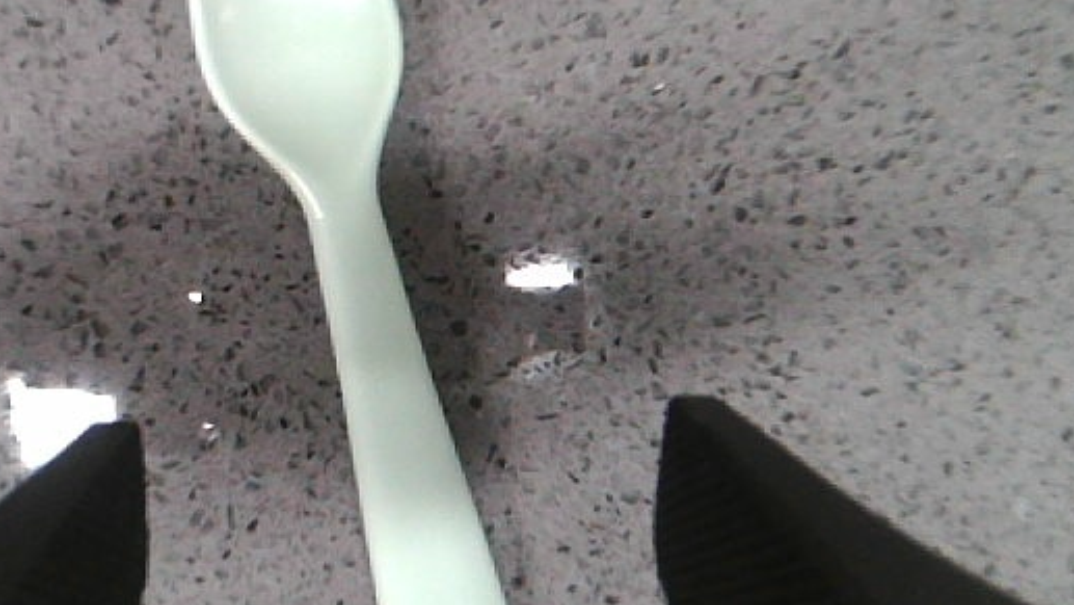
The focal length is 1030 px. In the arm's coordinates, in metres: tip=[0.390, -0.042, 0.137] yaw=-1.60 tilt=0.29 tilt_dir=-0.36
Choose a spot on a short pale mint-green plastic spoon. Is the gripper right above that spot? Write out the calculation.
Short pale mint-green plastic spoon: pixel (293, 17)
Where the gripper would land: (358, 357)
Gap right in the picture ≈ -0.011 m
Gap up in the picture ≈ 0.058 m
Picture right, in the arm's axes = (cos(yaw), sin(yaw)) = (cos(-1.60), sin(-1.60)) = (-0.029, -1.000)
Picture up, in the arm's axes = (-sin(yaw), cos(yaw)) = (1.000, -0.029)
Move = gap right · picture right + gap up · picture up = -0.011 · (-0.029, -1.000) + 0.058 · (1.000, -0.029) = (0.058, 0.009) m
Target = tip + move = (0.390, -0.042) + (0.058, 0.009) = (0.448, -0.033) m
Length of the move = √(0.058² + 0.009²) = 0.059 m
Lined up (within 0.02 m)? 0.059 ≥ 0.02, so no
